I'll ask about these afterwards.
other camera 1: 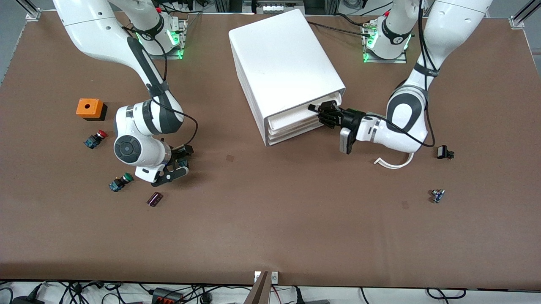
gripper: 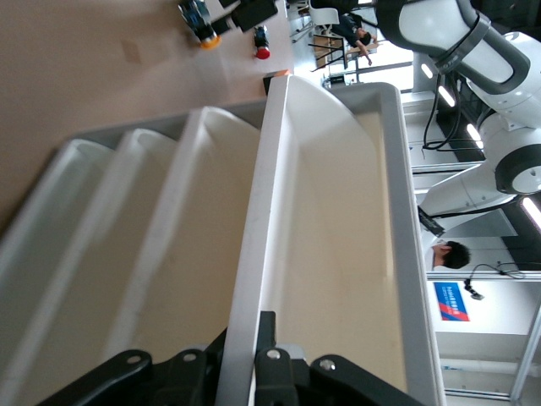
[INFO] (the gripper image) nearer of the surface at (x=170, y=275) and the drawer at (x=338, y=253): surface at (x=170, y=275)
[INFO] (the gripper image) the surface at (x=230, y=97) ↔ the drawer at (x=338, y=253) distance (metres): 0.54
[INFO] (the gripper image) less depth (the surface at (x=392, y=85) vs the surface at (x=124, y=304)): surface at (x=124, y=304)
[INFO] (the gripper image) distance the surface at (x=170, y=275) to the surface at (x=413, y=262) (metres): 0.12
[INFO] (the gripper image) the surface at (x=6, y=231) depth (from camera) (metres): 0.25
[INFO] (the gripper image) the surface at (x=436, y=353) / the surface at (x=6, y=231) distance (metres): 0.29
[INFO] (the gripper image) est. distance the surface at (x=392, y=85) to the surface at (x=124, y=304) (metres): 0.21
